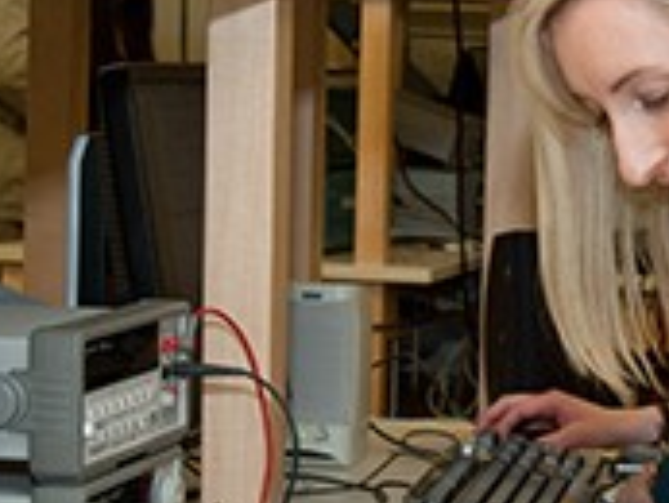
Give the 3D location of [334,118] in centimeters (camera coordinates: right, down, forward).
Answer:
(0, -26, 509)

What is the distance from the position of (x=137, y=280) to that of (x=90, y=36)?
1414 millimetres

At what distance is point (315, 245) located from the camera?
294 centimetres

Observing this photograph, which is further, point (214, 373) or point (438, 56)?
point (438, 56)

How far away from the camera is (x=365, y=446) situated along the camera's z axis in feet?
9.46

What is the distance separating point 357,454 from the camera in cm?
282

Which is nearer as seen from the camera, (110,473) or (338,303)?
(110,473)

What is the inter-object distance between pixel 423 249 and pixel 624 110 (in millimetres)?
2090

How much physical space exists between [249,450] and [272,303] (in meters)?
0.12

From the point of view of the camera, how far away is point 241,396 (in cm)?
203

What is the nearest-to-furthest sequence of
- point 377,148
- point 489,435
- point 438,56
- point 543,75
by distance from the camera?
point 543,75
point 489,435
point 377,148
point 438,56

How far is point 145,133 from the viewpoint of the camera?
2327 mm

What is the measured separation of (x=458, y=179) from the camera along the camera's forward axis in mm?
4403

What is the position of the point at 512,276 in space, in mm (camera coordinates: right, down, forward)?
(207, 30, 3020)

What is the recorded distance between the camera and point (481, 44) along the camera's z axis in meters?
5.86

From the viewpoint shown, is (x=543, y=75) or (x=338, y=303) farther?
(x=338, y=303)

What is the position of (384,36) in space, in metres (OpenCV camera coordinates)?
(0.06, -0.28, 3.35)

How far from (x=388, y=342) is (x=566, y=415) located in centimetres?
98

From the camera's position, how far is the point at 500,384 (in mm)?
3034

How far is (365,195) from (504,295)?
72 cm

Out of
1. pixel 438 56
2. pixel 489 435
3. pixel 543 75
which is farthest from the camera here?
pixel 438 56

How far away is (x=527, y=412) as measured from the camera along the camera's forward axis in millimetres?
2757

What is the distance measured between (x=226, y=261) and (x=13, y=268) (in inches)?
86.8
